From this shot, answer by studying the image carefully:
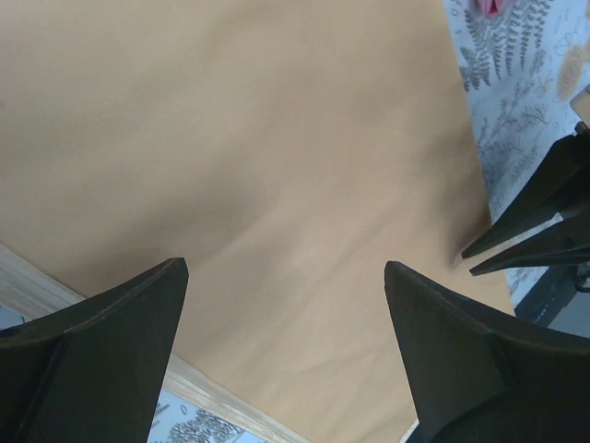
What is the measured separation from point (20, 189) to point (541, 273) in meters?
0.516

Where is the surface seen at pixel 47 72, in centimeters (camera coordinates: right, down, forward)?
(-8.2, -5.2, 12.2)

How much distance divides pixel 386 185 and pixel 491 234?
0.106m

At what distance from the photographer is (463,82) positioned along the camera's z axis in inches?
9.52

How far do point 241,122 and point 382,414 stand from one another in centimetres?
29.3

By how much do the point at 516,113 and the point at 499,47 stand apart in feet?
0.211

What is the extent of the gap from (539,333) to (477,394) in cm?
1.9

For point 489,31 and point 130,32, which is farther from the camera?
point 489,31

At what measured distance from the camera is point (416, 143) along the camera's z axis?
0.770ft

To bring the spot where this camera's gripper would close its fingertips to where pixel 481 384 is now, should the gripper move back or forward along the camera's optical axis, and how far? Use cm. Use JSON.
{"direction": "back", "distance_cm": 7.4}

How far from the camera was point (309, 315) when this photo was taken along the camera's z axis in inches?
9.07

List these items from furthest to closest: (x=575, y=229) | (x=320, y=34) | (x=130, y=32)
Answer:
(x=575, y=229), (x=320, y=34), (x=130, y=32)

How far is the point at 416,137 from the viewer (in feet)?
0.763

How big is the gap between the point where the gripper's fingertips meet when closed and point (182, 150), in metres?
0.067

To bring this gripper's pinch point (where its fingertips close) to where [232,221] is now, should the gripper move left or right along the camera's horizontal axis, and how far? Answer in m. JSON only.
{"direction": "left", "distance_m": 0.026}

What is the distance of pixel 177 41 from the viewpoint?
140 mm

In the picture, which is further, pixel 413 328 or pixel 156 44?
pixel 156 44

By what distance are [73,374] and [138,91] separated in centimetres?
10.6

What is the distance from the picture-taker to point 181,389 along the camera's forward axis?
194 mm

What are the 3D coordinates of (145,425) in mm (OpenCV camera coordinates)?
(-44, 62, 110)

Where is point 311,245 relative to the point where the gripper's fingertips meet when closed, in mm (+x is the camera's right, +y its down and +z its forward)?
(15, -6, 63)

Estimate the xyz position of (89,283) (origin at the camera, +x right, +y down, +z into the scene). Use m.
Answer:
(-0.083, 0.025, 0.151)

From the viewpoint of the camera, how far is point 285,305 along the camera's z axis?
216mm

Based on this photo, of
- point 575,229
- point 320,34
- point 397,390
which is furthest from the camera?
point 397,390

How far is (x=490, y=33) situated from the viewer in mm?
241

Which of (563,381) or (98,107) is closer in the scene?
(563,381)

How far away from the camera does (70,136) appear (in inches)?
5.16
